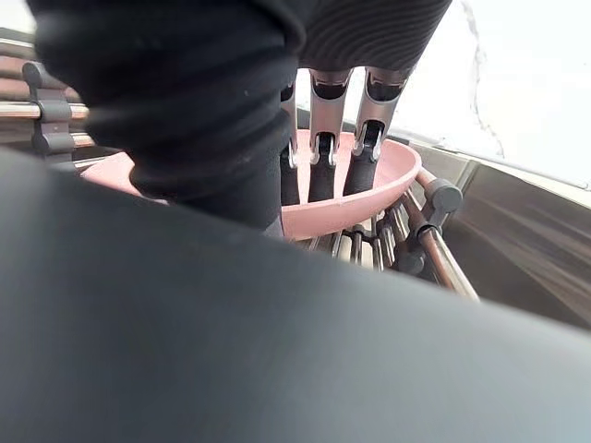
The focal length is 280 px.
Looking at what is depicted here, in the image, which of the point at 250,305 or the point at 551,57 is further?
the point at 551,57

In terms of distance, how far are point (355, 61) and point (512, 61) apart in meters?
0.460

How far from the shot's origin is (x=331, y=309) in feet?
0.169

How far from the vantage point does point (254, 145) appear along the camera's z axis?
5.7cm

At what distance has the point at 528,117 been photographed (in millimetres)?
384

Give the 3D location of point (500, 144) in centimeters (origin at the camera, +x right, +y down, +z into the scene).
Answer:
(30.7, -12.6, 40.0)

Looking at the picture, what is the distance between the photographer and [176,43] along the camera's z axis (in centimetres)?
5.7

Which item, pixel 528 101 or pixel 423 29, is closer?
pixel 423 29

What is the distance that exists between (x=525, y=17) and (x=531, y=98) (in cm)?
10.4

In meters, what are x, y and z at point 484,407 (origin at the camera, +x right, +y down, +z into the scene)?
(0.032, 0.029, 0.045)

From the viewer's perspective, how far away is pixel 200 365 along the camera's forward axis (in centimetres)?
4.5

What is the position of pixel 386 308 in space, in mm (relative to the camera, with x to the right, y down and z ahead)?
(19, 15, 52)

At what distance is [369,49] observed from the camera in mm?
63

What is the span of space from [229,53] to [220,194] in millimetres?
27

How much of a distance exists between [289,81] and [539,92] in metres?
0.488

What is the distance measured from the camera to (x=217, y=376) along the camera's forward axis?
0.045 m

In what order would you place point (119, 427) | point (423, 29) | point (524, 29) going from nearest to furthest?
point (119, 427) < point (423, 29) < point (524, 29)

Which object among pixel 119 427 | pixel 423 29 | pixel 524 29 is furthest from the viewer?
pixel 524 29

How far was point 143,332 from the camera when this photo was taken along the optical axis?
48 mm

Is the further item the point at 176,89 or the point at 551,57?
the point at 551,57

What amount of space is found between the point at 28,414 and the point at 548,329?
3.45 inches

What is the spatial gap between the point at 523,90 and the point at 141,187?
0.509 meters

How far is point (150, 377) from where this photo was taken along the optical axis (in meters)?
0.043
